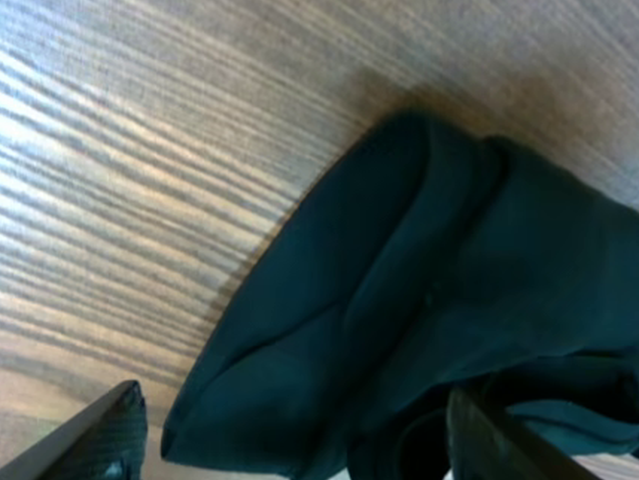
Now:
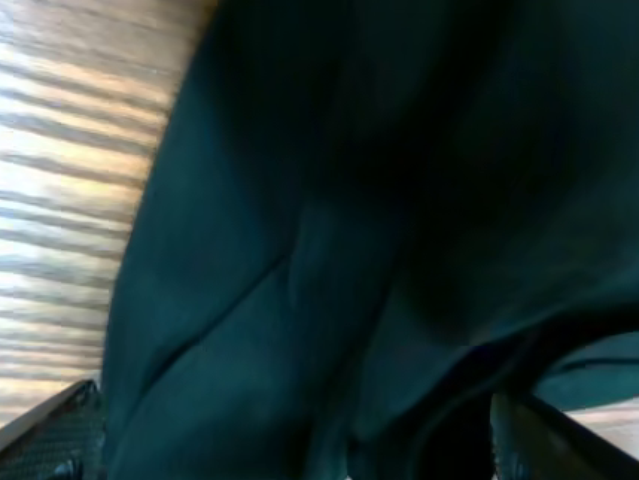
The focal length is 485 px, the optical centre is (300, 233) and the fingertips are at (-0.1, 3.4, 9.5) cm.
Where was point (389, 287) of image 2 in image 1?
[406, 330]
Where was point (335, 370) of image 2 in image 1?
[351, 386]
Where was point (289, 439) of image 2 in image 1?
[307, 433]
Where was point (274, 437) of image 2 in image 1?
[296, 431]
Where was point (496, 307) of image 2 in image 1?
[464, 354]
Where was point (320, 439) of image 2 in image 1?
[332, 434]
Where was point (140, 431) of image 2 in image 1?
[211, 400]
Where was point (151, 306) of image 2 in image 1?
[250, 312]
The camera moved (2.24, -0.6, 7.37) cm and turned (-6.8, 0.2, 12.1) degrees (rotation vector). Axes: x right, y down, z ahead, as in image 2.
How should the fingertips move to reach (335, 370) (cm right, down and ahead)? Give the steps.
In image 1: (351, 386)
Lens distortion: small
With the camera's turn undone = (351, 386) rotated by (6.8, -0.2, -12.1) degrees = (372, 312)
Parallax in y = 312 - 370 = -58 px
Pixels from centre = 312 - 233 = 79 px
Depth = (focal length × move down - pixels from centre × move ahead) / parallax = (485 × (-0.6) - 79 × 7.37) / (-58) = (-291 - 582.23) / (-58) = -873.23 / (-58) = 15.1 cm
Right of the camera = (x - centre x) × depth / focal length = (335 - 300) × 15.1 / 485 = 1.1 cm
Down from the camera = (y - centre y) × depth / focal length = (370 - 233) × 15.1 / 485 = 4.3 cm
Offset = (right, down, depth) - fingertips = (1.1, 4.3, 15.1) - (-0.1, 3.4, 9.5) = (1.2, 0.9, 5.6) cm
Would the fingertips close on that exact spot? no
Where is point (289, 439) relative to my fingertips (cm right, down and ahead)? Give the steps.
In image 1: (307, 433)
Lens distortion: small
With the camera's turn undone = (307, 433) rotated by (6.8, -0.2, -12.1) degrees = (339, 363)
Parallax in y = 363 - 439 = -76 px
Pixels from centre = 363 - 233 = 130 px
Depth = (focal length × move down - pixels from centre × move ahead) / parallax = (485 × (-0.6) - 130 × 7.37) / (-76) = (-291 - 958.1) / (-76) = -1249.1 / (-76) = 16.4 cm
Right of the camera = (x - centre x) × depth / focal length = (289 - 300) × 16.4 / 485 = -0.4 cm
Down from the camera = (y - centre y) × depth / focal length = (439 - 233) × 16.4 / 485 = 7.0 cm
Offset = (right, down, depth) - fingertips = (-0.4, 7.0, 16.4) - (-0.1, 3.4, 9.5) = (-0.3, 3.6, 6.9) cm
Would the fingertips close on that exact spot? no
